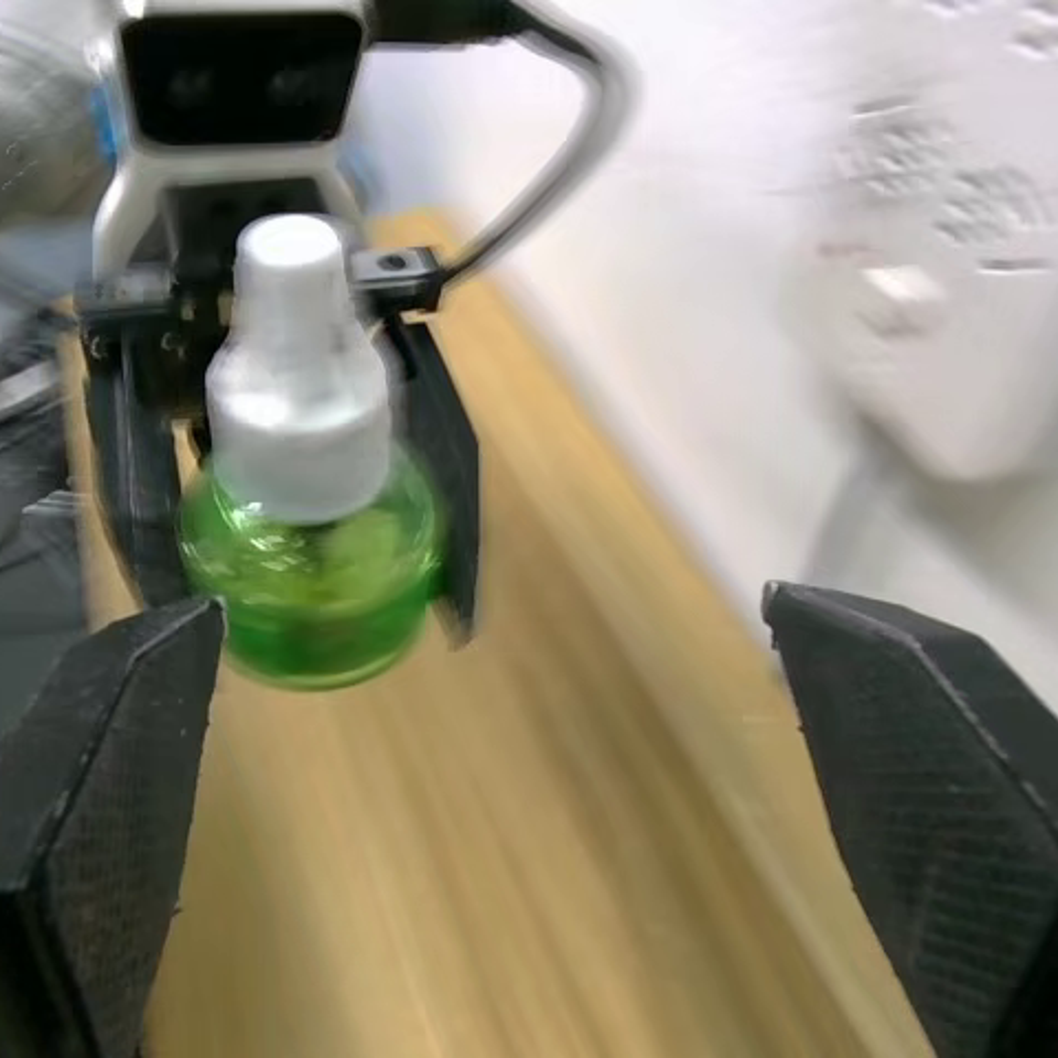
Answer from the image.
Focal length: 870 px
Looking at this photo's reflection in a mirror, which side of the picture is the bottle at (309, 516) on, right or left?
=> right
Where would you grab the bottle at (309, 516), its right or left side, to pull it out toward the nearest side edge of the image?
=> left
